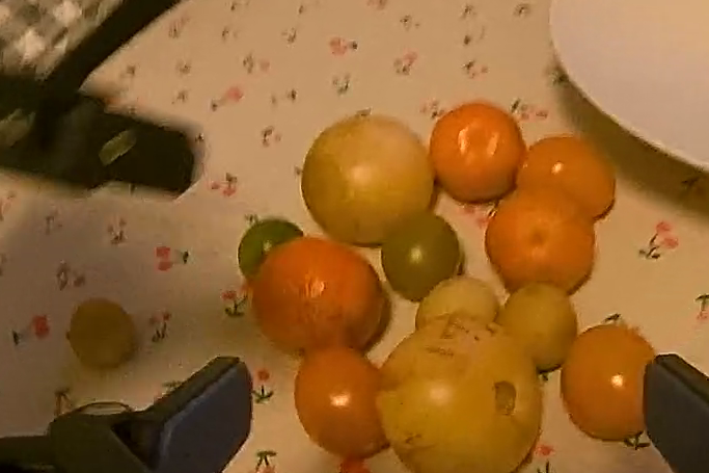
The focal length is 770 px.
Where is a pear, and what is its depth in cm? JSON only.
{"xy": [462, 406], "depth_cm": 20.9}
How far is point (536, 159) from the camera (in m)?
0.29
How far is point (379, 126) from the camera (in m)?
0.30
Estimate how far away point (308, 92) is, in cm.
38.2
